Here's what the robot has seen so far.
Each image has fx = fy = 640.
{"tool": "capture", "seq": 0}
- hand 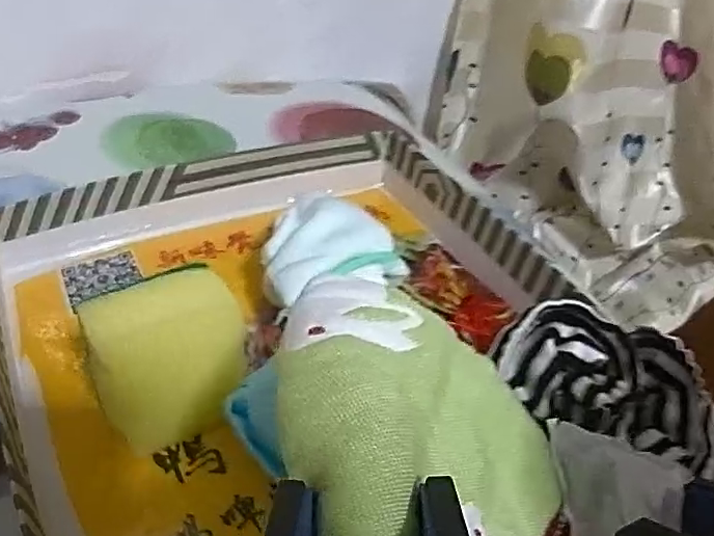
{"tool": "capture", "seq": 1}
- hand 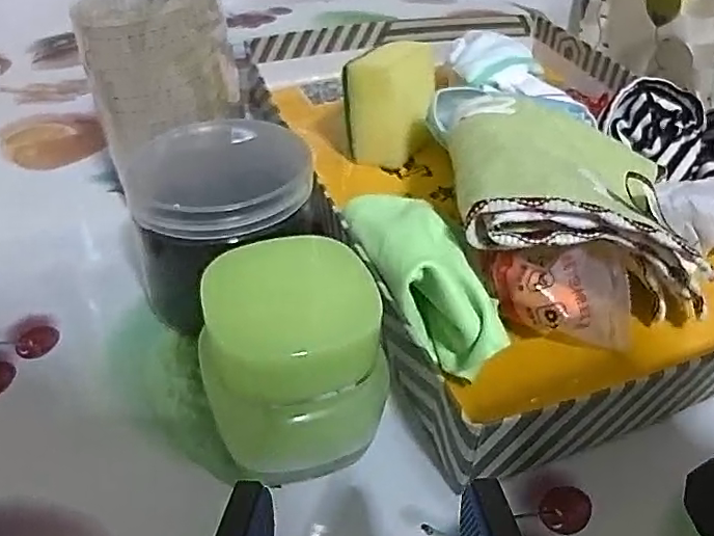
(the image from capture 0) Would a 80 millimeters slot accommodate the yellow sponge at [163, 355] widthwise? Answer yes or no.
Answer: Yes.
